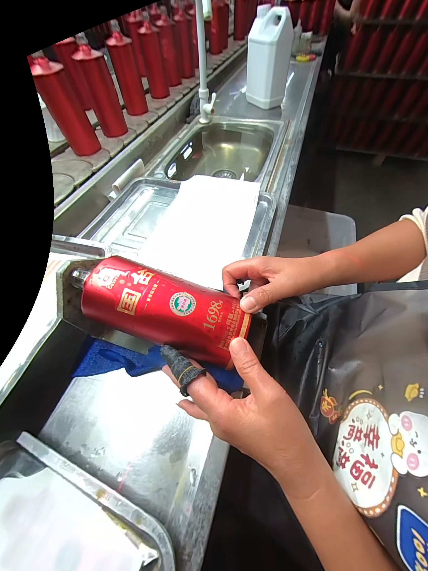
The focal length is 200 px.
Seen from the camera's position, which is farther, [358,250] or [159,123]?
[159,123]

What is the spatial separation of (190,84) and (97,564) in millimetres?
1459

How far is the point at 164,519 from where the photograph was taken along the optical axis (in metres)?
0.21

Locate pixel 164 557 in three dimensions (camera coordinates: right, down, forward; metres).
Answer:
(-0.045, 0.247, 0.181)

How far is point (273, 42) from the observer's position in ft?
2.23

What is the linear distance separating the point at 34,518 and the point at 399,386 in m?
0.39

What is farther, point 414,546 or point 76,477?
point 76,477

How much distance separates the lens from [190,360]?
22.1cm

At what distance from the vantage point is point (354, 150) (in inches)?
72.78

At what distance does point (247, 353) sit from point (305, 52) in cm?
180.7

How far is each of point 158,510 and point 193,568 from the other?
0.05m

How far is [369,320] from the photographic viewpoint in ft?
0.64

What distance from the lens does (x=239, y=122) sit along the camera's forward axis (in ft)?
2.47

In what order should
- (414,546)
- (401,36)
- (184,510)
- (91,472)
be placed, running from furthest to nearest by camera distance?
(401,36), (91,472), (184,510), (414,546)

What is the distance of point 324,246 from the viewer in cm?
119.6

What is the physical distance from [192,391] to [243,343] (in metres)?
0.06

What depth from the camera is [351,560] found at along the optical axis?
14.2cm

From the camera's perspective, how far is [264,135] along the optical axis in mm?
734

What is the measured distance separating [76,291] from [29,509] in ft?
0.78

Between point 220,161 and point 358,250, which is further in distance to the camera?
point 220,161

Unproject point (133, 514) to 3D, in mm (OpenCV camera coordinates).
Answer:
(-79, 226, 197)

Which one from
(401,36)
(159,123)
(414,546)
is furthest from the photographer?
(401,36)

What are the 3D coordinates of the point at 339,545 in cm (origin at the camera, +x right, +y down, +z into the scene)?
(9.1, 18.8, 14.3)
